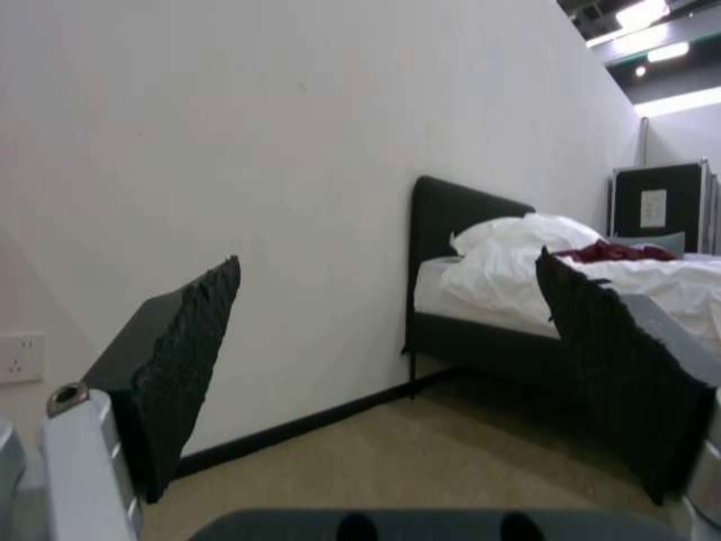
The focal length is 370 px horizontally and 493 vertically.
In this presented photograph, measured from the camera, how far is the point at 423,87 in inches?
72.06

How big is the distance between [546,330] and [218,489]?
1.166 metres

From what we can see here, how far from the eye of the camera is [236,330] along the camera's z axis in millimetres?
1231

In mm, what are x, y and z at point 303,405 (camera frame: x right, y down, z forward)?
(-231, 401, 1426)

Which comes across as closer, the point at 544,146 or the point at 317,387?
the point at 317,387

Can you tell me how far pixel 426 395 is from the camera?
1.852 m

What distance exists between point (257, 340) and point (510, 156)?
1.965m

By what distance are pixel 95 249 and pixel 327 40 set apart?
0.974 m

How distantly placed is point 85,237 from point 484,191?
2.009 m

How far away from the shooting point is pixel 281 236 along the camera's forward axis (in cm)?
133.4

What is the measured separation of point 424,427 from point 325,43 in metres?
1.223

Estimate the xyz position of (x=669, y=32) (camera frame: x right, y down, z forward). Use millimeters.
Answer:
(4960, -2849, 5917)

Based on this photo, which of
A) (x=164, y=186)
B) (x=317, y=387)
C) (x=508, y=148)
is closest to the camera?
(x=164, y=186)

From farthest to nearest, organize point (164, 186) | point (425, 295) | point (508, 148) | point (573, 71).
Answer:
1. point (573, 71)
2. point (508, 148)
3. point (425, 295)
4. point (164, 186)

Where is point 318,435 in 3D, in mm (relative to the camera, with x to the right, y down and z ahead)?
(-168, 487, 1419)

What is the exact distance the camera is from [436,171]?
193.1cm

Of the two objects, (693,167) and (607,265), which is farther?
(693,167)

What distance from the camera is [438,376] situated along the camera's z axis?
1.986 metres

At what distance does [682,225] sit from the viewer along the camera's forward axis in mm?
3704

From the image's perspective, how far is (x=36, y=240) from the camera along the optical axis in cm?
89.1

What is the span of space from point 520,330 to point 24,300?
1.521 metres

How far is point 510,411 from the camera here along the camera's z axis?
1674 millimetres

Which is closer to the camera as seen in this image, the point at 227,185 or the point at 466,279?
the point at 227,185
